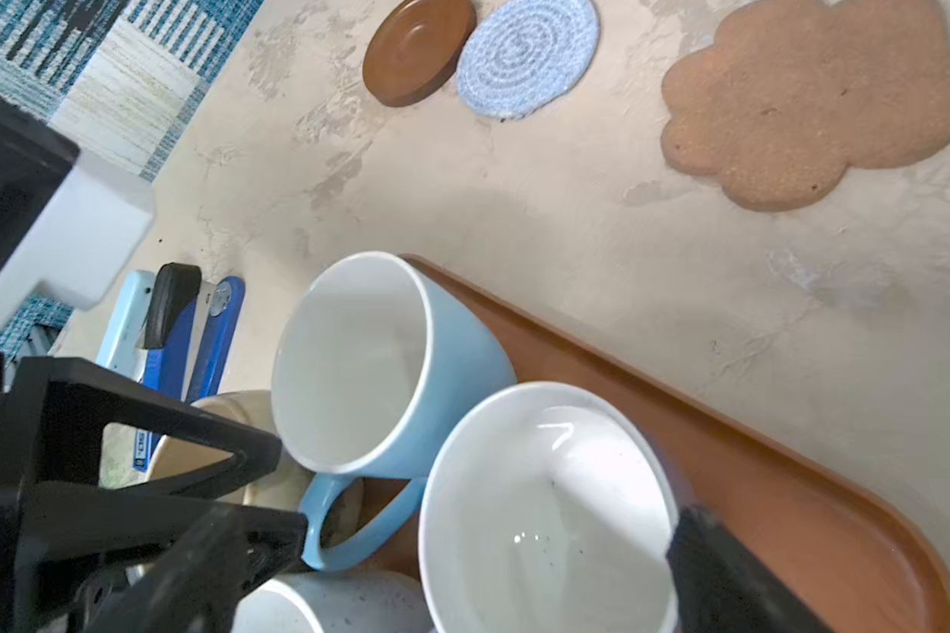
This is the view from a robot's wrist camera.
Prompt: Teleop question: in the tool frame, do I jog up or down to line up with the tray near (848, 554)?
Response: You'd move down.

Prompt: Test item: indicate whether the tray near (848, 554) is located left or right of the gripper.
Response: I'd say right.

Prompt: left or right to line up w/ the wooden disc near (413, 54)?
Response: Easy: left.

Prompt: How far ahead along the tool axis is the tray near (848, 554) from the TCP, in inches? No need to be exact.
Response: Around 2 in to go.

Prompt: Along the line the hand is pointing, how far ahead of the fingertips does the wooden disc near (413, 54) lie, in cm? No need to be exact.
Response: It's 39 cm.

